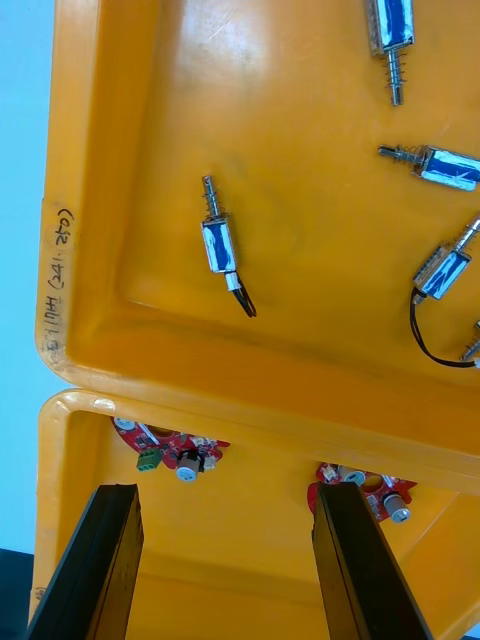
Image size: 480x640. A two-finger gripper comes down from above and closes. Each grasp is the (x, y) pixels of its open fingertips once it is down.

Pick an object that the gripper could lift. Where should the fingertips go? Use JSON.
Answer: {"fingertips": [[191, 256], [253, 239]]}

